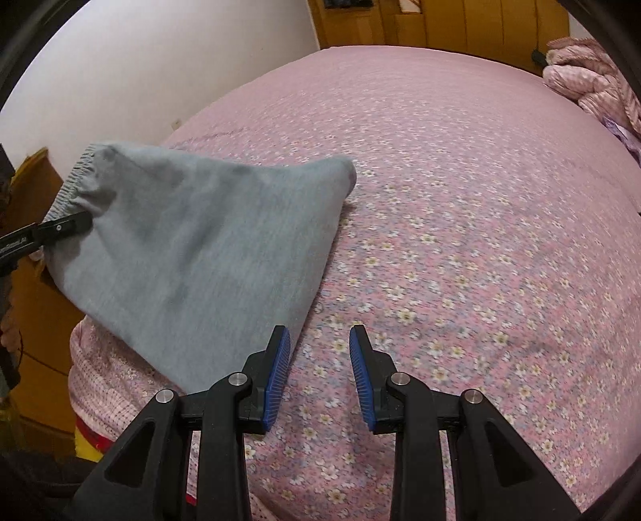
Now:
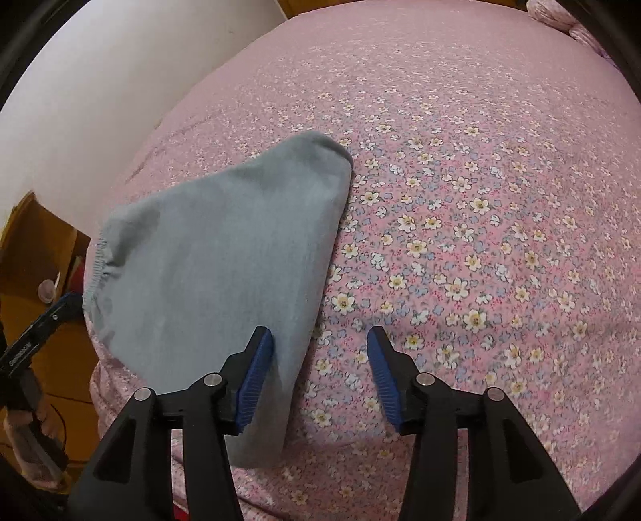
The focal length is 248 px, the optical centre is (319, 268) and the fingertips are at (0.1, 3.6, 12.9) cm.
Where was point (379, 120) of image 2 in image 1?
[367, 166]
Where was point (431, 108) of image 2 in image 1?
[411, 161]
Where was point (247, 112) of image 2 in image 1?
[266, 136]
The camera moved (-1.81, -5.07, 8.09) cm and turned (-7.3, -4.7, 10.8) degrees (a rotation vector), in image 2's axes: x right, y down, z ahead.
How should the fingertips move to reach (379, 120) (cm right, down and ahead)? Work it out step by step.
Same point in image 1: (367, 166)
Lens distortion: too large to triangulate
Estimated depth ≈ 14.9 cm
Right of the camera ≈ 4.2 cm
Down from the camera ≈ -10.5 cm
Offset = (right, down, depth) - fingertips = (4.2, -10.5, 14.9) - (0.1, 3.6, 12.9) = (4.1, -14.1, 2.0) cm
Between the fingers? no
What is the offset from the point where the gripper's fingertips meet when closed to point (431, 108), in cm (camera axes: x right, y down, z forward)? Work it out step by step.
Same point in image 1: (411, 161)
Lens distortion: too large to triangulate
Estimated depth ≈ 13.7 cm
Right of the camera ≈ 8.1 cm
Down from the camera ≈ -11.5 cm
Offset = (right, down, depth) - fingertips = (8.1, -11.5, 13.7) - (0.1, 3.6, 12.9) = (8.0, -15.1, 0.8) cm
Between the fingers? no
